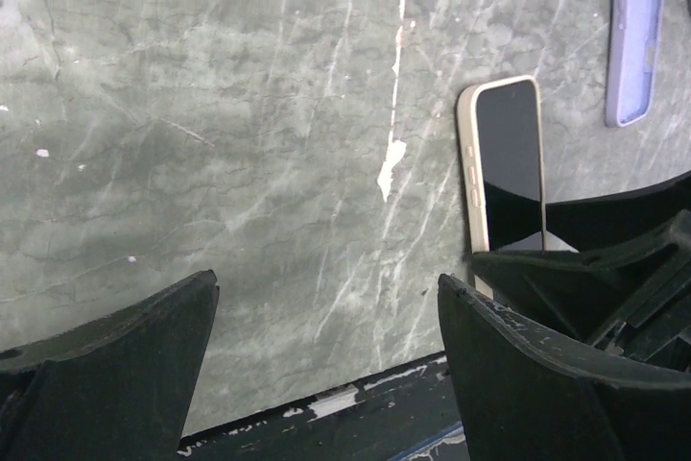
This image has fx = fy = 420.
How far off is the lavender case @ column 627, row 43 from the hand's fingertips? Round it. About 37 cm from the lavender case.
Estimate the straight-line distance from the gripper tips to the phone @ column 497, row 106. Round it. roughly 18 cm
